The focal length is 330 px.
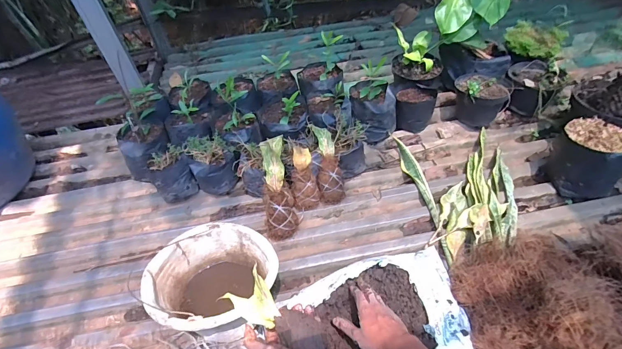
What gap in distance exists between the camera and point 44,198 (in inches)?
41.11

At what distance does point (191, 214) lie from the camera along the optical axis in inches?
37.73

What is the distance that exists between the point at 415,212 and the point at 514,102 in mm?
568

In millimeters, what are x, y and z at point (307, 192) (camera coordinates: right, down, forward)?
(-10, 49, 900)

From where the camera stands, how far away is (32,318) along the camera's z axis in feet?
2.581

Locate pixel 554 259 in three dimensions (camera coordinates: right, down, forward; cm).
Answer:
(49.3, 17.3, 66.2)

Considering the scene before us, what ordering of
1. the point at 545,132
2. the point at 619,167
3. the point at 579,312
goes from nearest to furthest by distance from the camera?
the point at 579,312
the point at 619,167
the point at 545,132

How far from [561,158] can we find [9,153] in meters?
1.609

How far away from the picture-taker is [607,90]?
0.914m

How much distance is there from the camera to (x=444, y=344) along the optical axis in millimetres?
618

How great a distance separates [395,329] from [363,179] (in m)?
0.492

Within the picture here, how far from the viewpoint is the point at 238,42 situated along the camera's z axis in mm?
1681

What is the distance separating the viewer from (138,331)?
0.740 m

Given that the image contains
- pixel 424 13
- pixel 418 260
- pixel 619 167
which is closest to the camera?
pixel 418 260

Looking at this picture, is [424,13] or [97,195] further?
[424,13]

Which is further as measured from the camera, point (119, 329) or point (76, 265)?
point (76, 265)

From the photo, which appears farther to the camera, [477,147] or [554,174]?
[477,147]

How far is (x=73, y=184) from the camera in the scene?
1095 millimetres

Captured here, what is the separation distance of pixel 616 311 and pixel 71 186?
1.437 meters

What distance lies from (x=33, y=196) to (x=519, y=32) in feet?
5.625

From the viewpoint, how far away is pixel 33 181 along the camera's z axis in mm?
1098

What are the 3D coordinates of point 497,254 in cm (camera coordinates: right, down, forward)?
(40.5, 17.4, 71.2)

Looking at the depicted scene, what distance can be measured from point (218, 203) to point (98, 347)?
43.6 cm
